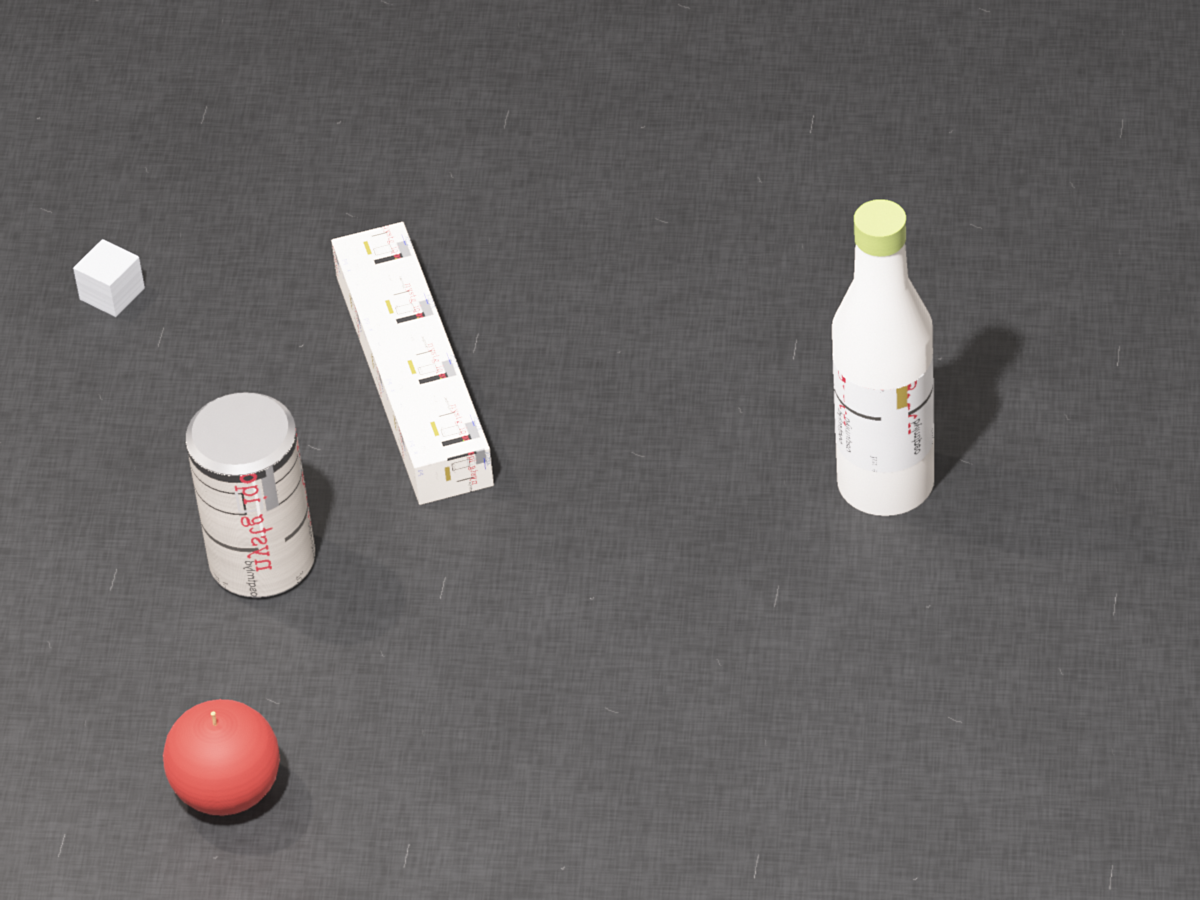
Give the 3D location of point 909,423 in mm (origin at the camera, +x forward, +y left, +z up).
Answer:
(2896, -187, 16)

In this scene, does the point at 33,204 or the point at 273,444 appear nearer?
the point at 273,444

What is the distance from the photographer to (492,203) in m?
3.154

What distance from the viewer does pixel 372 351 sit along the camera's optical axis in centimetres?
302.3

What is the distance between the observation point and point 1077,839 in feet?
9.118

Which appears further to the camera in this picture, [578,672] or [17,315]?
[17,315]

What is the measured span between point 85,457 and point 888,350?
0.532m

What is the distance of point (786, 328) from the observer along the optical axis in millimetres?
3064

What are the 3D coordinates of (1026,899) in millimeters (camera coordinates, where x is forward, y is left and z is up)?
(2753, -245, -259)

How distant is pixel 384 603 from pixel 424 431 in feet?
0.382

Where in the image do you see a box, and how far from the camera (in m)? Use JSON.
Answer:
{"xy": [412, 364], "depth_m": 3.012}

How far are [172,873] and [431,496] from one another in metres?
0.317

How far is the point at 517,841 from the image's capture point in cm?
280.2

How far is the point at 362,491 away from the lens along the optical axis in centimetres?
299.2

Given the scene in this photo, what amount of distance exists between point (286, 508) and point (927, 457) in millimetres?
394

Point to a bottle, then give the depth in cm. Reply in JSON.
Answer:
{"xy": [883, 373], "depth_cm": 285.7}

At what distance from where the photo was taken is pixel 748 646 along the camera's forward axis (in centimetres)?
289.0

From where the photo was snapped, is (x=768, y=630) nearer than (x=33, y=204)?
Yes

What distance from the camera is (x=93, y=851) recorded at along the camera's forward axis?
281.6 centimetres
